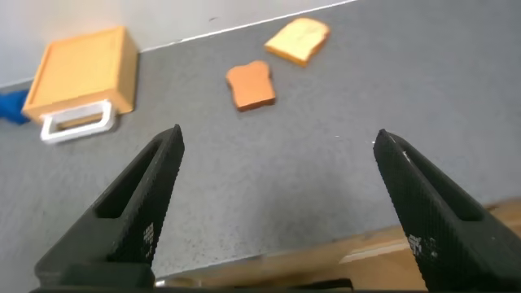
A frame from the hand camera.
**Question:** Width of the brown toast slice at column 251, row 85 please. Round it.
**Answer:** 0.08 metres

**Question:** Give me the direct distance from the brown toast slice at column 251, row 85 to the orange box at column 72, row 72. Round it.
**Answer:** 0.39 metres

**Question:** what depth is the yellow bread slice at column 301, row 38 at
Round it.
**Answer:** 0.60 metres

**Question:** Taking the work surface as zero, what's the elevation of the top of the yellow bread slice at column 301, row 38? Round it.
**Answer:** 0.02 metres

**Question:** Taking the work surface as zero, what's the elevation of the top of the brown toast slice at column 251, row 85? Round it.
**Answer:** 0.02 metres

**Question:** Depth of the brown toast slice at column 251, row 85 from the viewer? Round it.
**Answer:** 0.55 metres

